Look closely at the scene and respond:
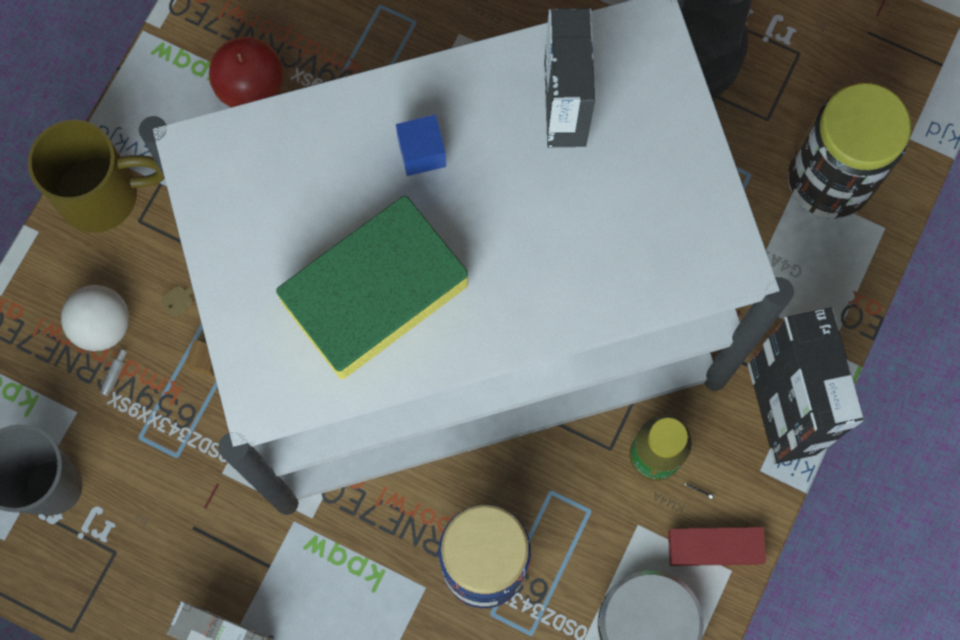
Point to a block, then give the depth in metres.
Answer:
(716, 546), 1.259 metres

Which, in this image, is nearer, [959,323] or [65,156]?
[65,156]

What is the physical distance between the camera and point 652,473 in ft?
4.124

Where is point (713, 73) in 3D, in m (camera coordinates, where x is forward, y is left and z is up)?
(1.348, -0.209, 0.221)

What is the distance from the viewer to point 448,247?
1008 millimetres

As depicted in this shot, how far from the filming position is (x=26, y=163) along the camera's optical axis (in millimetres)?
2212

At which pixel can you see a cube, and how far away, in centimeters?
(421, 145), 102.8 centimeters

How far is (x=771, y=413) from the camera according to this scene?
126.5 cm

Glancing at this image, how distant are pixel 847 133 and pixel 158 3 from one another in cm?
64.0

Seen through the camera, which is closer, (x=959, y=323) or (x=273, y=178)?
(x=273, y=178)

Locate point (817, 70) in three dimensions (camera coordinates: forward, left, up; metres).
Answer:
(1.386, -0.311, 0.230)

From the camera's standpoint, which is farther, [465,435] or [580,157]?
[465,435]

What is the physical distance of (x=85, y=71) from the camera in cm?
224.8

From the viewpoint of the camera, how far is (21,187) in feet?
7.227

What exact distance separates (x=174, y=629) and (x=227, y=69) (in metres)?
0.484

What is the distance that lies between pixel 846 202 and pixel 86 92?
132.3cm

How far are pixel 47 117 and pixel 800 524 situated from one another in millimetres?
1239

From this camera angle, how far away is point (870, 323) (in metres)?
1.327

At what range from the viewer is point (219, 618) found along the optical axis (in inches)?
46.56
